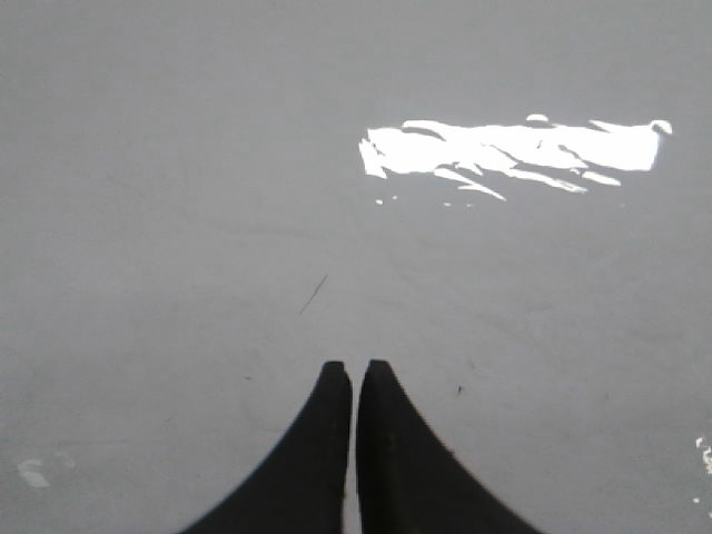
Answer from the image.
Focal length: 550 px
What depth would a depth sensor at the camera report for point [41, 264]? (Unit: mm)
about 210 millimeters
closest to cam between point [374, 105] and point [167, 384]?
point [167, 384]
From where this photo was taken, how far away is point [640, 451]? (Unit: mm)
about 206 millimeters
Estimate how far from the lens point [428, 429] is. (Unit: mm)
about 87 millimeters
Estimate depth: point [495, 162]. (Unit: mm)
about 233 millimeters
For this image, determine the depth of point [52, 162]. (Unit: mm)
about 220 millimeters
